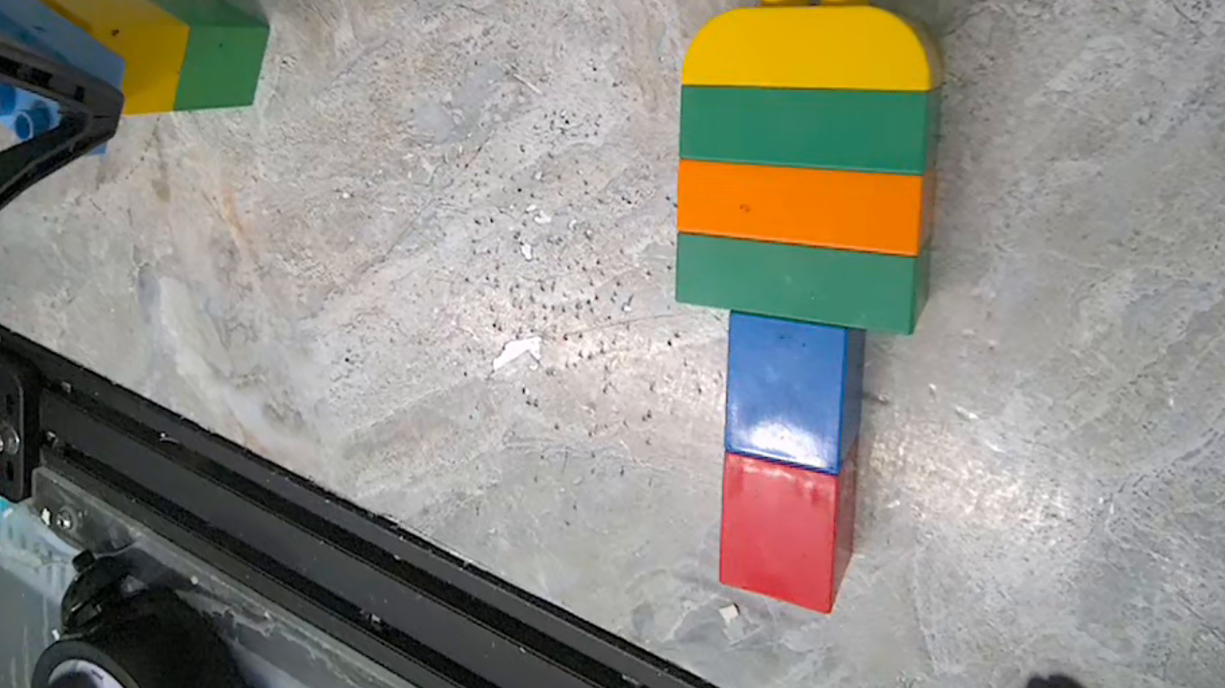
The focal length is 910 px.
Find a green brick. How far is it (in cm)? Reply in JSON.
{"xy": [834, 129], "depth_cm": 23.1}
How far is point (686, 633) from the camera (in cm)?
30.7
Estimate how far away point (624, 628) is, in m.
0.319
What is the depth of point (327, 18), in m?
0.341
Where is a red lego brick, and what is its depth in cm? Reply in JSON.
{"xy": [788, 509], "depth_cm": 25.1}
